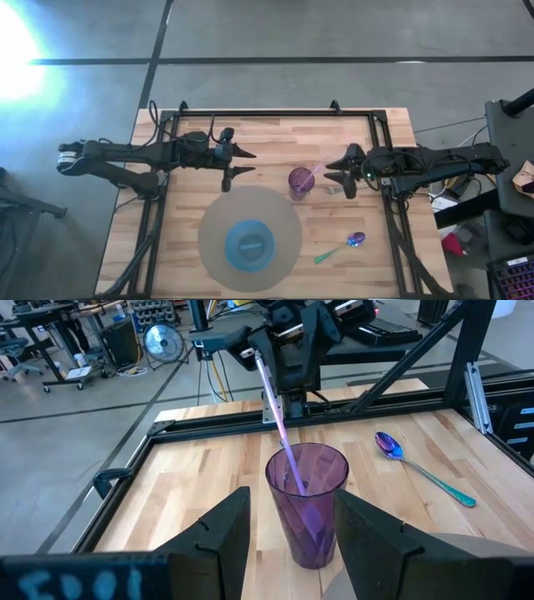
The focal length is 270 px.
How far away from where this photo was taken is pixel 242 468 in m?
0.555

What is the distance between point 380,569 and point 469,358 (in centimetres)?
65.4

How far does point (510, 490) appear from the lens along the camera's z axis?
1.375 feet

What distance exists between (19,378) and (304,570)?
5725 mm

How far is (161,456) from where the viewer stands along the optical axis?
24.73 inches

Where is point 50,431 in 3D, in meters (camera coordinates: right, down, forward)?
(-2.230, -0.206, 2.718)

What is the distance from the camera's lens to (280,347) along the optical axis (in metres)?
0.348

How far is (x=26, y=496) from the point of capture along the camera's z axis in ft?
6.422

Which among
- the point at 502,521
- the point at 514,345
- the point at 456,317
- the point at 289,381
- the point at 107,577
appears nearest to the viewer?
the point at 107,577

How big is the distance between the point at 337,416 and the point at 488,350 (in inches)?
117.13

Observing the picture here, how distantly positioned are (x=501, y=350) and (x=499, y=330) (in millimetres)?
616

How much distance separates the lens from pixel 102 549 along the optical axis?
1.436ft

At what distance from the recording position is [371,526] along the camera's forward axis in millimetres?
73

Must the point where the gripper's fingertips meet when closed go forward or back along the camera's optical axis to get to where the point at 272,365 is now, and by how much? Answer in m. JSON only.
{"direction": "forward", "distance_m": 0.207}

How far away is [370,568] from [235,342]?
1.120 ft

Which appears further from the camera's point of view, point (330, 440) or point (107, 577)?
point (330, 440)

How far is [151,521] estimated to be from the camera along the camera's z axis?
473 millimetres

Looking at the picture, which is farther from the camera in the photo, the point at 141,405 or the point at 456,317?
the point at 141,405

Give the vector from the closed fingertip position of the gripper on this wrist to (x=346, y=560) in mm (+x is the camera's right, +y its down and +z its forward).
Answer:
(16, 17, -19)

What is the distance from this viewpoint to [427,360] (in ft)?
8.990

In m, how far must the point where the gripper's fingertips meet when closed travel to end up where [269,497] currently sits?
0.374

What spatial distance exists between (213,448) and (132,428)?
2.255m

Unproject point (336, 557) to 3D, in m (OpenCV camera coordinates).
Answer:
(0.093, 0.145, 0.373)

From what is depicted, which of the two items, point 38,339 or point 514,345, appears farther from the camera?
point 38,339

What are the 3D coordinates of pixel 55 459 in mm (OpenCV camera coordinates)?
(-1851, 56, 2310)

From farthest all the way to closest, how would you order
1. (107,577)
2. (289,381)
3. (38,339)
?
(38,339) → (289,381) → (107,577)

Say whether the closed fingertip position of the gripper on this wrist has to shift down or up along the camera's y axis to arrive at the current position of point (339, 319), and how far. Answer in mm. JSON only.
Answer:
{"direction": "up", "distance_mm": 176}
